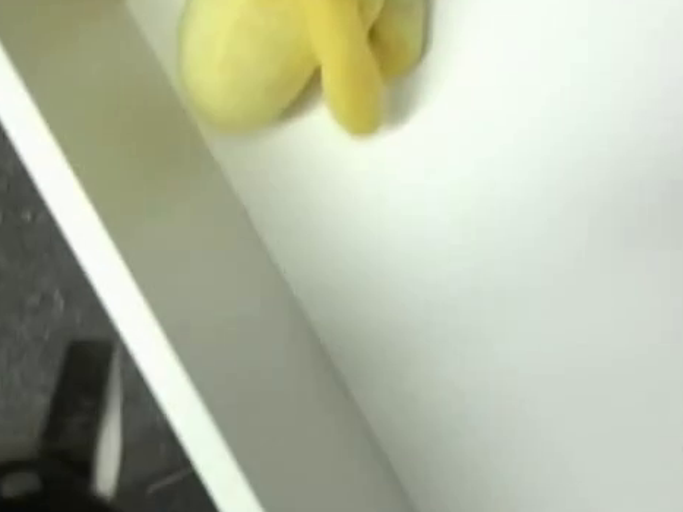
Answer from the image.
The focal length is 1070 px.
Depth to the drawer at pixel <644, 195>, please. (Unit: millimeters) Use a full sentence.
The estimated depth of the drawer at pixel <644, 195> from the camera is 363 mm.
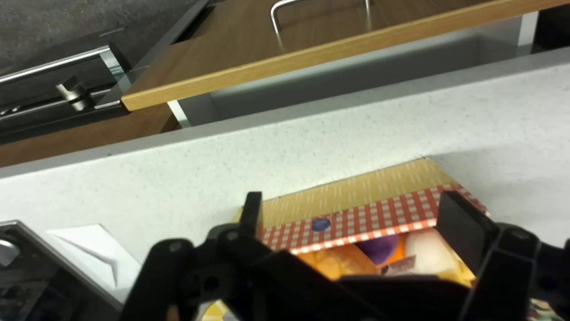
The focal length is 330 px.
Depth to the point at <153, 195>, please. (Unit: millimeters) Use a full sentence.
The estimated depth of the point at <153, 195> from the camera is 399 mm.
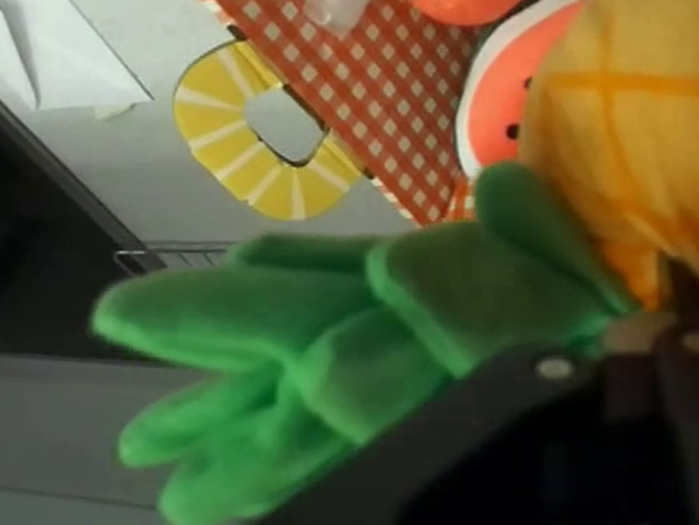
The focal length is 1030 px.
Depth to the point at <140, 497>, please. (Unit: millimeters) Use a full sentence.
The estimated depth of the point at <140, 497> from the camera is 908 mm.
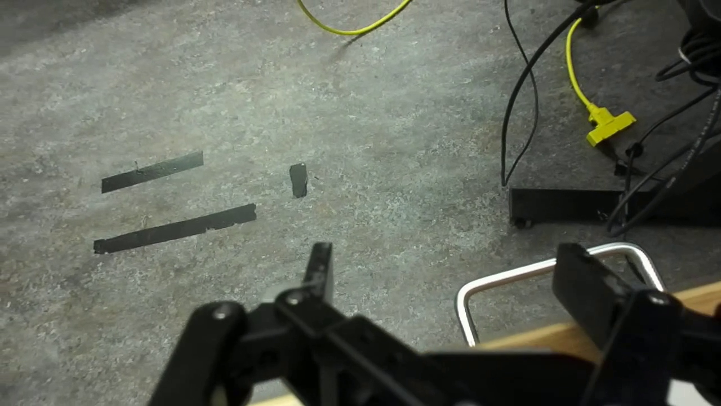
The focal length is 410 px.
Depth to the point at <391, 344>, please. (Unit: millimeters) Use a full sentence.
The estimated depth of the point at <391, 344> from the camera is 90 mm.
